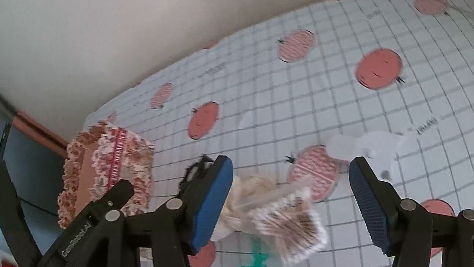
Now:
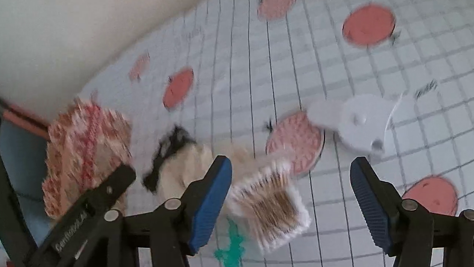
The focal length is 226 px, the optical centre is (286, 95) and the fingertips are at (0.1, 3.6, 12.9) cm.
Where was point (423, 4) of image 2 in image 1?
[428, 46]
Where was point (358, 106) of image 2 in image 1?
[369, 141]
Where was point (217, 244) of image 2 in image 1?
[240, 261]
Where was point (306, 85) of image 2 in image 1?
[323, 121]
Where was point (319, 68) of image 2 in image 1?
[335, 106]
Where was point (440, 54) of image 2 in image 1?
[441, 92]
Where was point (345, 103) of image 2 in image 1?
[358, 139]
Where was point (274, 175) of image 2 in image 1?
[297, 200]
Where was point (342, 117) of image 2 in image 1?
[356, 151]
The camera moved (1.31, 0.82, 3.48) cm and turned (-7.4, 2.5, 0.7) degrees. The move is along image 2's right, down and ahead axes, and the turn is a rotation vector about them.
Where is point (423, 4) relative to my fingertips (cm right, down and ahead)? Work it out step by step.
In image 1: (428, 46)
Lens distortion: too large to triangulate
Depth by eye ≈ 20.9 cm
Right of the camera ≈ 15.9 cm
Down from the camera ≈ -10.6 cm
From the fingertips = (right, down, depth) - fingertips = (15.9, -10.6, 20.9) - (0.1, 3.6, 12.9) = (15.8, -14.2, 8.0) cm
Would closing now pinch that exact spot? no
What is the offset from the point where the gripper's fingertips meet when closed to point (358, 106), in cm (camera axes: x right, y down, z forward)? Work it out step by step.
In image 1: (369, 141)
Lens distortion: small
Without the rotation = (369, 141) rotated by (7.4, -2.5, -0.7) degrees = (357, 110)
Parallax in y = 110 - 106 = 4 px, too small to triangulate
Depth by eye ≈ 20.2 cm
Right of the camera ≈ 6.7 cm
Down from the camera ≈ 1.0 cm
From the fingertips = (right, down, depth) - fingertips = (6.7, 1.0, 20.2) - (0.1, 3.6, 12.9) = (6.6, -2.6, 7.3) cm
Would closing now pinch that exact spot? no
